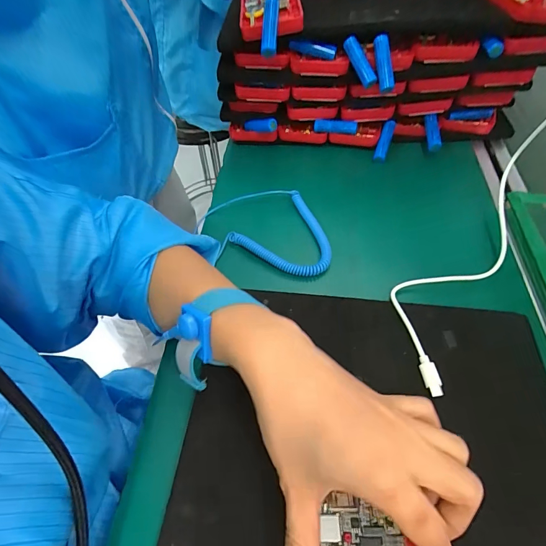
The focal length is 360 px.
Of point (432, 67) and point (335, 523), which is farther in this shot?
point (432, 67)

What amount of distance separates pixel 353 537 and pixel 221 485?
8.4cm

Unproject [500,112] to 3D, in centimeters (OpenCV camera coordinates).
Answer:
(27.2, -19.2, 42.6)

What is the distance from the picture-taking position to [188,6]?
706 millimetres

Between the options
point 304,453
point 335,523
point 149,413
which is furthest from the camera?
point 149,413

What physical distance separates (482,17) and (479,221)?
204 mm

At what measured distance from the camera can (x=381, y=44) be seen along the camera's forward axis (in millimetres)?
346

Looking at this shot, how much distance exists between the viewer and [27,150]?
13.50 inches

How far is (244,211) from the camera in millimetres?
388

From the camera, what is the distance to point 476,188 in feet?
1.286

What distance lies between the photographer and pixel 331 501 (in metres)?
0.207

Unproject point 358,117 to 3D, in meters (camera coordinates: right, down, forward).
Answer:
(0.100, -0.183, 0.419)

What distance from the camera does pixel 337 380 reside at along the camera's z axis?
0.190 meters

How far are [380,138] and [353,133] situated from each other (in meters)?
0.033

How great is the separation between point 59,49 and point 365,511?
1.461 feet

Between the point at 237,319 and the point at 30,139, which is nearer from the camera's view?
the point at 237,319

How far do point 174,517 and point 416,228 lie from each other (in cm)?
34.6

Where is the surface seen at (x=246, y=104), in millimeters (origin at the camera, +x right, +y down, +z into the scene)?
(-31, -198, 418)

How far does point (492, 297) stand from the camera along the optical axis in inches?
12.46

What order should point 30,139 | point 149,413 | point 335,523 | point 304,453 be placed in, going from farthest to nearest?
point 30,139 → point 149,413 → point 335,523 → point 304,453

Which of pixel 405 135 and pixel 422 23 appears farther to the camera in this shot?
pixel 405 135

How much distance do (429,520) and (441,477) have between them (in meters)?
0.022

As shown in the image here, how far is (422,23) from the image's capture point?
0.359m
